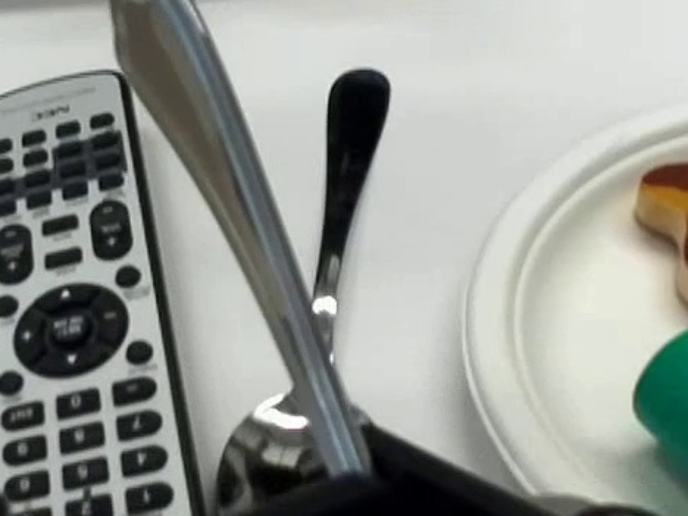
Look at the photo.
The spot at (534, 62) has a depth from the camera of 34 centimetres.
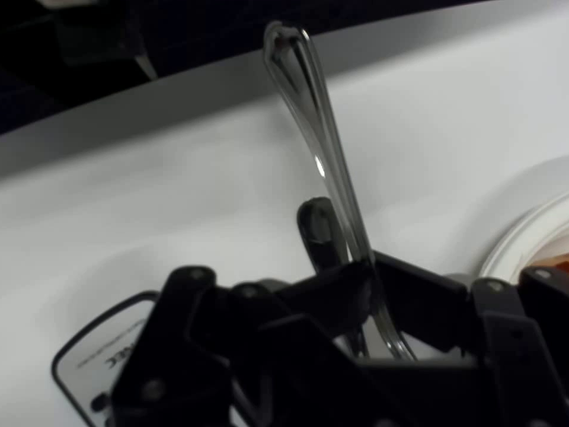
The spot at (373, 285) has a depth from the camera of 15 centimetres.
